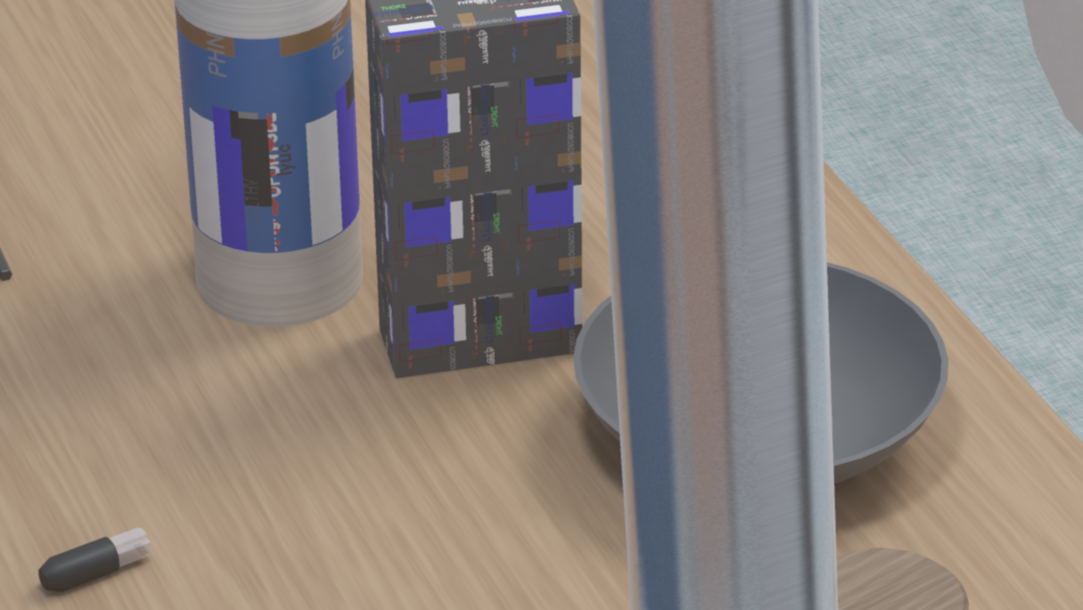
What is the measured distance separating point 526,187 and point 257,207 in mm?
125

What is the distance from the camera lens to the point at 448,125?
159.2 cm

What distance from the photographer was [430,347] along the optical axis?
65.15 inches

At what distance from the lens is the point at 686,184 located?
104.9cm

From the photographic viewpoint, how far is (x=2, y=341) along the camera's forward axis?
1.687 m

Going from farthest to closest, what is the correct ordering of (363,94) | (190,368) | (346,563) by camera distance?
(363,94), (190,368), (346,563)

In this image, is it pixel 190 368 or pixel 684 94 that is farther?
pixel 190 368

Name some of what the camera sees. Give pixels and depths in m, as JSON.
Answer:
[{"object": "plug", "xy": [93, 560], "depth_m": 1.540}]

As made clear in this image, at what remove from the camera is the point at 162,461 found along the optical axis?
1.613 meters

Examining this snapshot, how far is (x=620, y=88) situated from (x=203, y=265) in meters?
0.672

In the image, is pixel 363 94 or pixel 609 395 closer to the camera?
pixel 609 395

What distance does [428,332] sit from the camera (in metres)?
1.650

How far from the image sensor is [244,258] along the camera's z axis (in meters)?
1.675

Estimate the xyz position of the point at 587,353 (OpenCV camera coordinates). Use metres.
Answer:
(0.020, 0.021, 1.615)

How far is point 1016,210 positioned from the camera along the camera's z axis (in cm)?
335.4

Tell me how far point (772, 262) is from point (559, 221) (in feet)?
1.879

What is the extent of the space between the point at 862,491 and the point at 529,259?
178 mm

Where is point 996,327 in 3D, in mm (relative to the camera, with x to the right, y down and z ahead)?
(387, 19, 3209)
